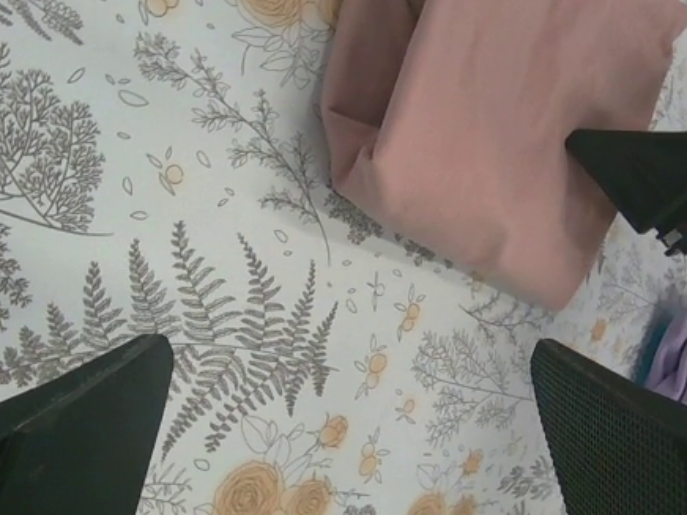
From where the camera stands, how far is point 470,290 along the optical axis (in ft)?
1.254

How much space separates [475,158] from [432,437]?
7.11 inches

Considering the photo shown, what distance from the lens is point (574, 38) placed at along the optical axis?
34.3cm

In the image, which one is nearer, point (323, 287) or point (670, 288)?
point (323, 287)

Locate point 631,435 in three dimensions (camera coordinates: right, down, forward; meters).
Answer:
(0.045, 0.028, 0.094)

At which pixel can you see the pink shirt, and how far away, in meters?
(490,82), 0.296 meters

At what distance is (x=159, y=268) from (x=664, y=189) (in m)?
0.283

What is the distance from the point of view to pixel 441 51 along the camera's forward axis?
254mm

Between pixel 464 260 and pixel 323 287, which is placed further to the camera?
pixel 464 260

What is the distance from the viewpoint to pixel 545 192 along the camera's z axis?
363 mm

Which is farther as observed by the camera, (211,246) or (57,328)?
(211,246)

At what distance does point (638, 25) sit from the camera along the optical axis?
380 millimetres

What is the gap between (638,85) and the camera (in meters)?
0.401

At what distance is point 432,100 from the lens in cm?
26.0

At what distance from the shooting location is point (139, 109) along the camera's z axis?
23.2 cm

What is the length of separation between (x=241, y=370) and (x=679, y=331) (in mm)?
442

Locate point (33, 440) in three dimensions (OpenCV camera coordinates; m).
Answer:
(-0.044, 0.026, 0.088)

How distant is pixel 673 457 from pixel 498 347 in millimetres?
338
